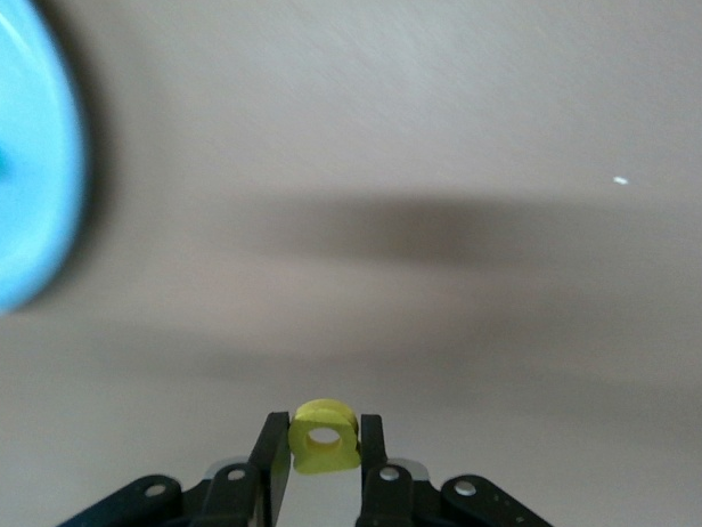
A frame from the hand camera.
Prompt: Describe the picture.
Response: A black two-fingered gripper holds a small yellow piece with a hole in it above a plain greyish surface, with part of a round blue object at the left.

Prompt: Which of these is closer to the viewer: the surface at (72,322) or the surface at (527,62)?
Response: surface at (527,62)

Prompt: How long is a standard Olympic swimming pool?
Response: An Olympic swimming pool is 50 metres long.

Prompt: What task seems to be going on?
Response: The gripper seems to be moving a small piece it has picked up, perhaps to put it down somewhere.

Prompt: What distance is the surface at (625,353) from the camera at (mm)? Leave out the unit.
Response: 211

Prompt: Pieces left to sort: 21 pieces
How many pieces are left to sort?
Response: 21 pieces

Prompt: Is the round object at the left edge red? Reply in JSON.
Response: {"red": false, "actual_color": "light blue"}

